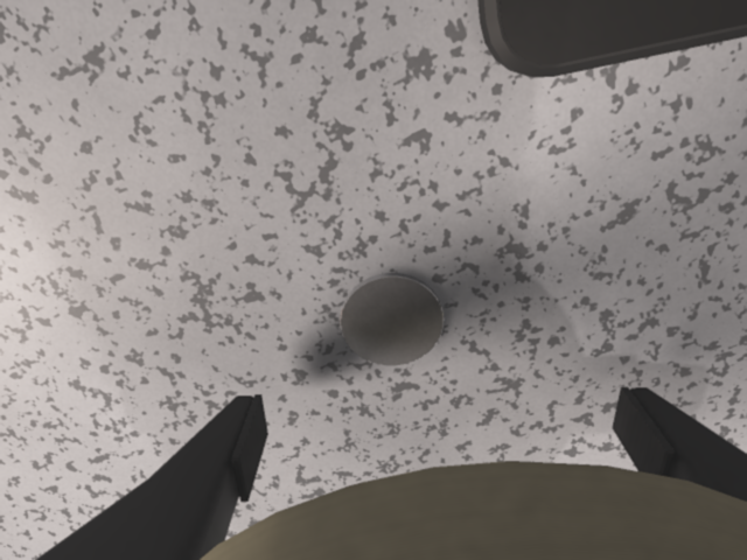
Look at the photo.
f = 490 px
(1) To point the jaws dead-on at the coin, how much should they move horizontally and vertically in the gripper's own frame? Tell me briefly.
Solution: 0.4 inches left and 0.7 inches up in the gripper's frame.
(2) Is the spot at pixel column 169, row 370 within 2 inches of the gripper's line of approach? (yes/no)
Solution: no
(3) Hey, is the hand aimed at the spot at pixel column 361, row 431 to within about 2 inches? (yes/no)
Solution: yes
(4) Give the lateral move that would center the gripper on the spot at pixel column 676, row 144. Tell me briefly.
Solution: Probably 1.7 inches right.
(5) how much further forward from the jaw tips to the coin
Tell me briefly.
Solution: 0.4 inches along the approach axis.
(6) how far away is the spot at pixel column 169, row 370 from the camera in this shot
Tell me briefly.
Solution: Depth: 4.5 inches.
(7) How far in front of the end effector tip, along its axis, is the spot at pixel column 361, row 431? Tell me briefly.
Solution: 0.5 inches from the fingertips.
